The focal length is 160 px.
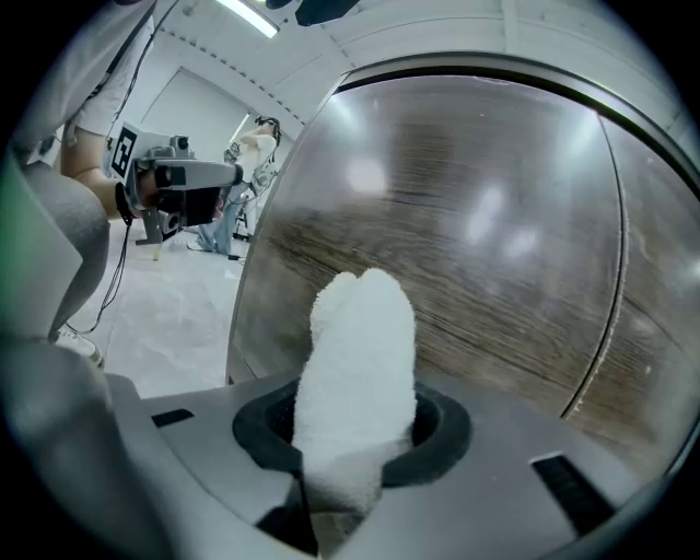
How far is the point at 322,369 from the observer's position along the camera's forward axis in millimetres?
77

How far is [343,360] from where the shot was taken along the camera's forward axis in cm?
7.5

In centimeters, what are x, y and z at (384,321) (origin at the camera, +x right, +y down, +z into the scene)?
(1.6, 2.1, 7.9)

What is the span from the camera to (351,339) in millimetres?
76

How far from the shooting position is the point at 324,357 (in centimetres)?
7.8

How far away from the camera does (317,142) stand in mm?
195

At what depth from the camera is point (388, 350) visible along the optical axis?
0.078 metres

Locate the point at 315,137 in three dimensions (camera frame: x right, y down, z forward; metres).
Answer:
(-0.055, -0.208, 0.197)

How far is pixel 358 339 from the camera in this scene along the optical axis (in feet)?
0.249

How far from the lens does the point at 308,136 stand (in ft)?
0.673

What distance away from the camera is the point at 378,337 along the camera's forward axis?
7.7cm
